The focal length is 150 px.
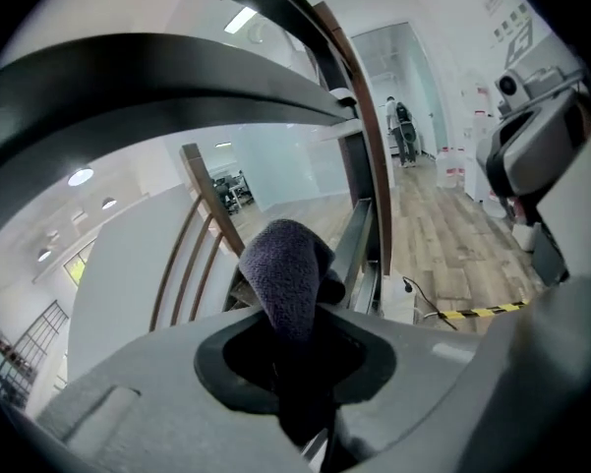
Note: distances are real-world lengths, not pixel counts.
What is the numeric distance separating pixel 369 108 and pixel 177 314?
182.4 cm

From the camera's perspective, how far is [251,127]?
2.303 m

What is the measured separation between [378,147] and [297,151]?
220.5 cm

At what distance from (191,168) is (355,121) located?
142.6 centimetres

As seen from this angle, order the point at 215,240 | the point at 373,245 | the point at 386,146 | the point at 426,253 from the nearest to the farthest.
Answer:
the point at 373,245
the point at 426,253
the point at 215,240
the point at 386,146

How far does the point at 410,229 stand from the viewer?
103.5cm

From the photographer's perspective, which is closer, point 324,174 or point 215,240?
point 215,240

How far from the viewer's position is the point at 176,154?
1737 millimetres

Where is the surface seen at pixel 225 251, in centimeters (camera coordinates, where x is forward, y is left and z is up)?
(148.6, 73.5, -15.8)

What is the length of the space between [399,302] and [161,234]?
1.671 m

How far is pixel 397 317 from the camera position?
1.601 ft

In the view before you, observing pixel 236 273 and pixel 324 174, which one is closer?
pixel 236 273

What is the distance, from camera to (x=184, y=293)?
113.2 cm

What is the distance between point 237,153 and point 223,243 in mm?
2165

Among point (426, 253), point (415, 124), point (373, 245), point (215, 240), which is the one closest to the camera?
point (373, 245)

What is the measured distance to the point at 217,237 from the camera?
139.6 centimetres

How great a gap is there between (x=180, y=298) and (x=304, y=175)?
2.411 meters

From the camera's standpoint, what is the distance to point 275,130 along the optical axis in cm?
217.7

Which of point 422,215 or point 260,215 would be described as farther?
point 260,215

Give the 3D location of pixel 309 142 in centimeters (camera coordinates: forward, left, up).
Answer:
(210.1, -21.5, 149.5)

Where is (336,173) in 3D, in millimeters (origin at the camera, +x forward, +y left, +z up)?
(2214, -660, 1007)

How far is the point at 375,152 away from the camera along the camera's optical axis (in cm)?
38.8

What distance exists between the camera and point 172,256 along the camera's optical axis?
105.2 centimetres
